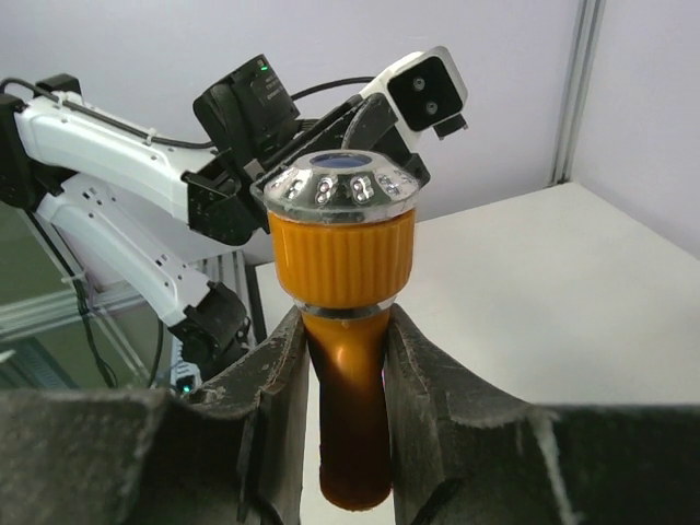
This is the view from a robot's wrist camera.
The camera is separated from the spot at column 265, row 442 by 63 millimetres.
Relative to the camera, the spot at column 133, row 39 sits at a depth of 613 millimetres.
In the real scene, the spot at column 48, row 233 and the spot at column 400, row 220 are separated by 824 millimetres, point to point.
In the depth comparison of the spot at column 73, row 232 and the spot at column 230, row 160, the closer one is the spot at column 230, row 160.
